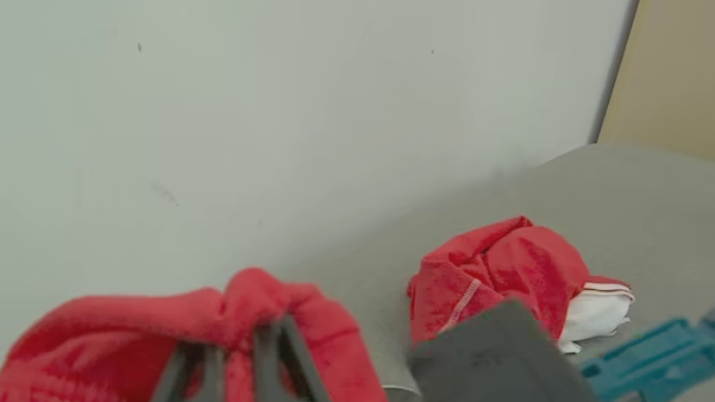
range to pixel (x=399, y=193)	108.8 cm
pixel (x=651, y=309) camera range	66.5 cm
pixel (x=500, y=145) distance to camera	136.3 cm
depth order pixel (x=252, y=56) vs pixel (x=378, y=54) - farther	pixel (x=378, y=54)
